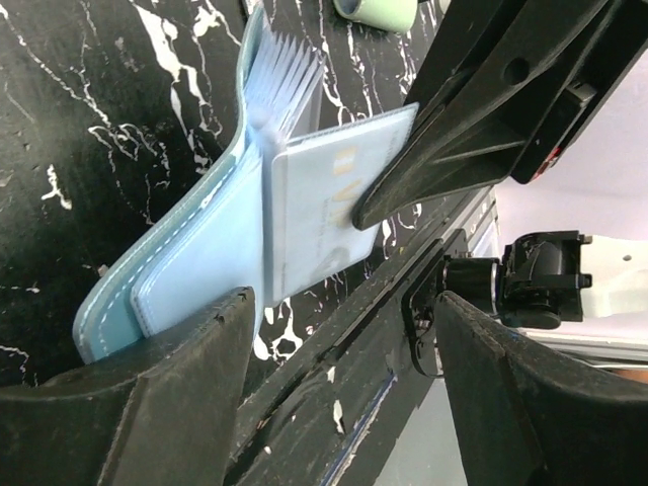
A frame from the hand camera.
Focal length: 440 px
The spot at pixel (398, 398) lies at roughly 0.39 m from the camera.
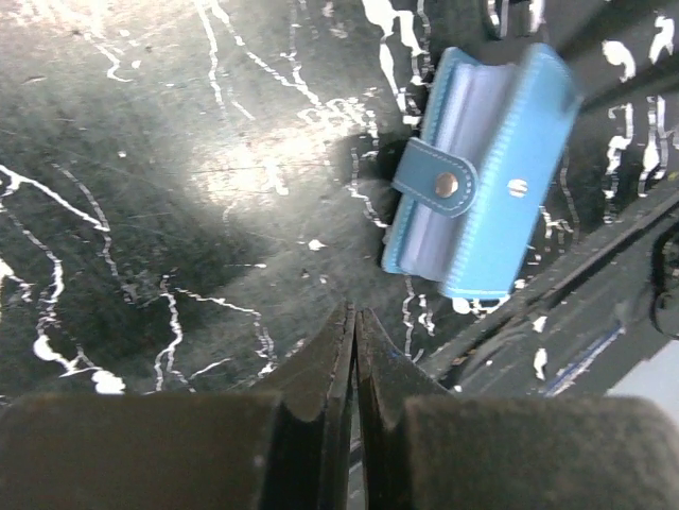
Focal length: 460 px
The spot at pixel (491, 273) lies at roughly 0.21 m from the camera.
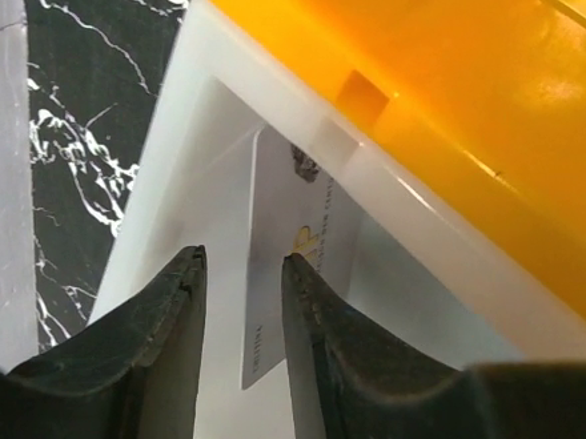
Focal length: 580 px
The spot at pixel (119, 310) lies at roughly 0.10 m from the camera.
